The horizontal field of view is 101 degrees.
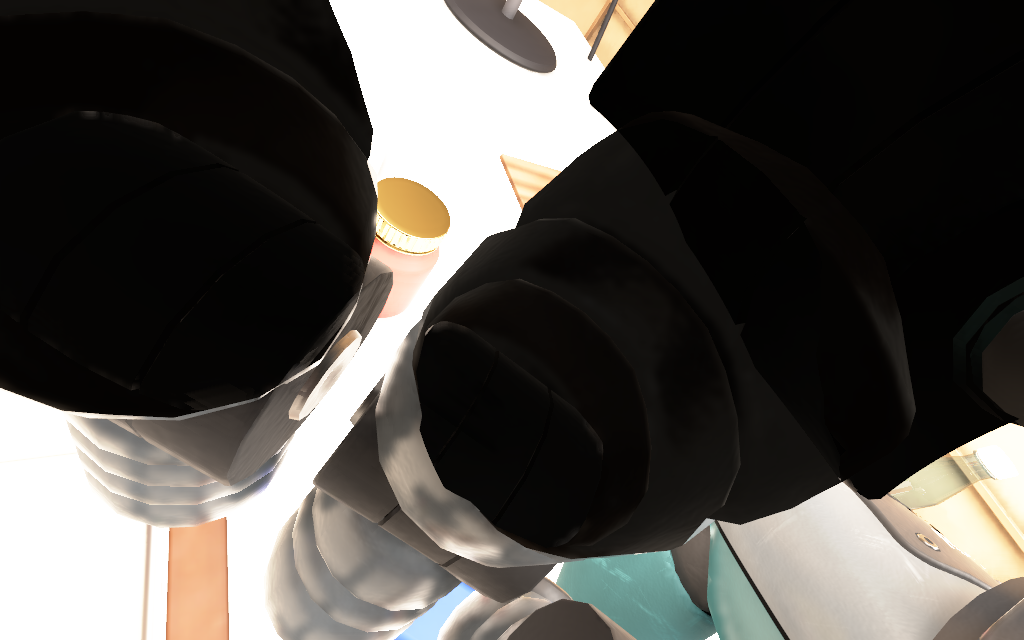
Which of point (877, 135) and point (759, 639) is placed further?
point (759, 639)

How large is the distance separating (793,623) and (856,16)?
0.076m

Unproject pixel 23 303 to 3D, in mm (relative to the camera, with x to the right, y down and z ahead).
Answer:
(-19, -1, 16)

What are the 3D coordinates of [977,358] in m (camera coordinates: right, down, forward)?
(0.016, 0.001, 0.015)

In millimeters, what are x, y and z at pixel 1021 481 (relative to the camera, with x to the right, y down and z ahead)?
(731, 232, 614)

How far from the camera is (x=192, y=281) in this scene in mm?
17

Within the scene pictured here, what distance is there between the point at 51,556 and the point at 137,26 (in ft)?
3.882

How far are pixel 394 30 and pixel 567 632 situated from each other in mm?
793

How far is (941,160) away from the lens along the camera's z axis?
0.017m

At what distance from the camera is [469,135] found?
0.599 meters

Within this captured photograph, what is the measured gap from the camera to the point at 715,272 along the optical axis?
0.018 meters

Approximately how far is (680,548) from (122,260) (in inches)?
3.73

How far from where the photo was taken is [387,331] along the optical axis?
0.359m

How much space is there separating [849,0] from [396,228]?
29.1 cm

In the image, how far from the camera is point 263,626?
224 mm

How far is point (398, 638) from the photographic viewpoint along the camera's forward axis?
0.750 feet

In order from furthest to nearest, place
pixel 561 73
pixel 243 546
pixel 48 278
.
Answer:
1. pixel 561 73
2. pixel 243 546
3. pixel 48 278

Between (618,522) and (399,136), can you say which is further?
(399,136)

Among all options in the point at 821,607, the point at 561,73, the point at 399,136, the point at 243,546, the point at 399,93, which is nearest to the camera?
the point at 821,607

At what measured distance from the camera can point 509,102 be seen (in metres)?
0.725

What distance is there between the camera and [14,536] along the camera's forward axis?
0.755m
